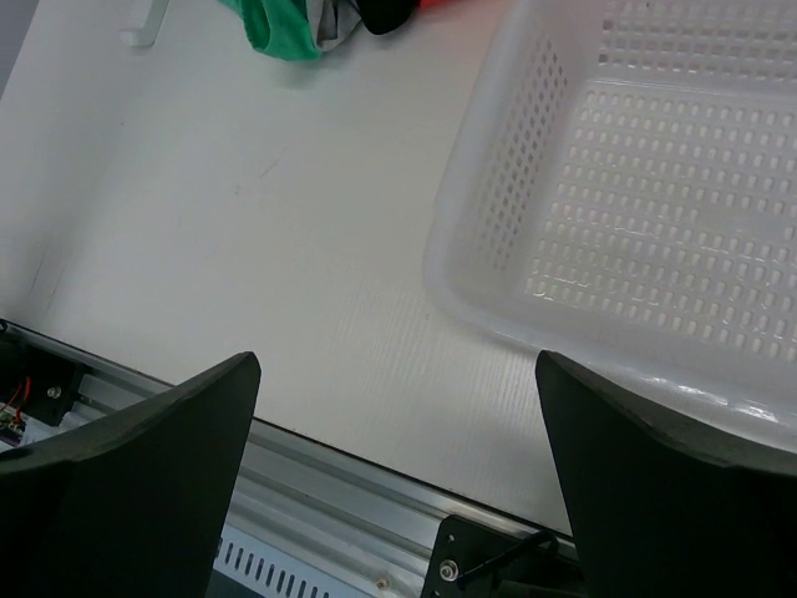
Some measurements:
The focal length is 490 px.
**To tow the green cloth at pixel <275, 24> closer to the centre of the photo, which side of it should the rope be tied to, right or left?**
right

**If the camera had to face the white basket at pixel <615, 218> squarely, which way would it rotate, right or left?**
right

